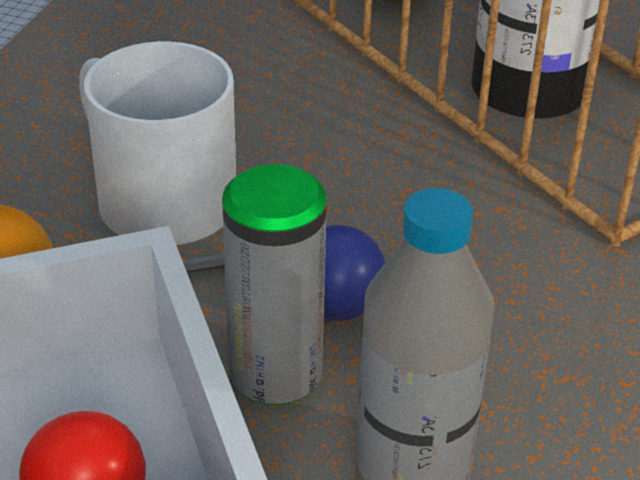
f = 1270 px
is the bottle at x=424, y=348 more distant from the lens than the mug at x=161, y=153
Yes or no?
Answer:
No
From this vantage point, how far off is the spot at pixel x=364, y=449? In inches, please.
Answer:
The spot at pixel x=364, y=449 has a depth from the camera of 25.2 inches.
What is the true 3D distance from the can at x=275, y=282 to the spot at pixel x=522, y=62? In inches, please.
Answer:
As the crow flies, the can at x=275, y=282 to the spot at pixel x=522, y=62 is 13.4 inches.
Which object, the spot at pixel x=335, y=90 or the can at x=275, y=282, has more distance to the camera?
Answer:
In this photo, of the spot at pixel x=335, y=90 and the can at x=275, y=282, the more distant one is the spot at pixel x=335, y=90.
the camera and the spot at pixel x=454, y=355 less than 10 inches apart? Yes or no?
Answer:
No
